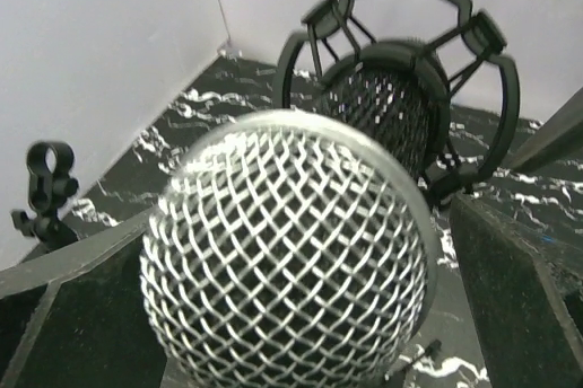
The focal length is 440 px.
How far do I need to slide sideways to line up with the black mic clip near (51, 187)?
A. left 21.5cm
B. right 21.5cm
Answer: A
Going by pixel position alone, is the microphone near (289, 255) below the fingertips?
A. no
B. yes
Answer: B
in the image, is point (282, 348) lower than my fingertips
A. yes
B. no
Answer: A
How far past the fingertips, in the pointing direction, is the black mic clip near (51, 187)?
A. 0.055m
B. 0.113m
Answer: B
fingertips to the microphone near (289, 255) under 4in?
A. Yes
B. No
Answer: A
